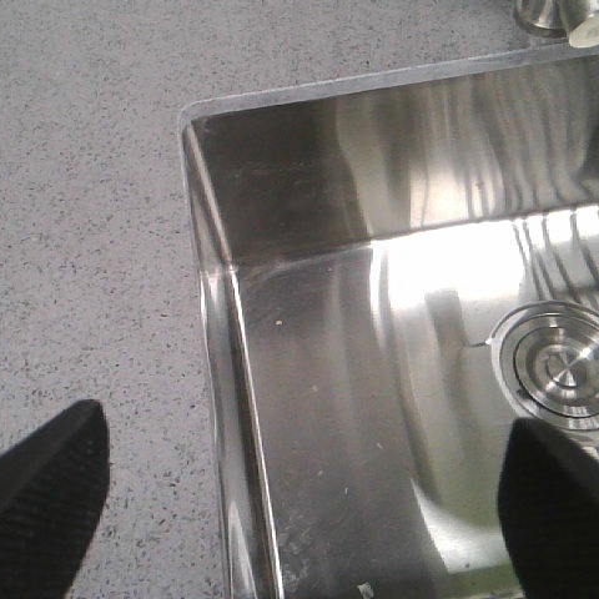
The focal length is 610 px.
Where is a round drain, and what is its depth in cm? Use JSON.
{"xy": [562, 368], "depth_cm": 52.5}
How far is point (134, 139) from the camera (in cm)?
42.4
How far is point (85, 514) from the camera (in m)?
0.100
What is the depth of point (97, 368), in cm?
33.4
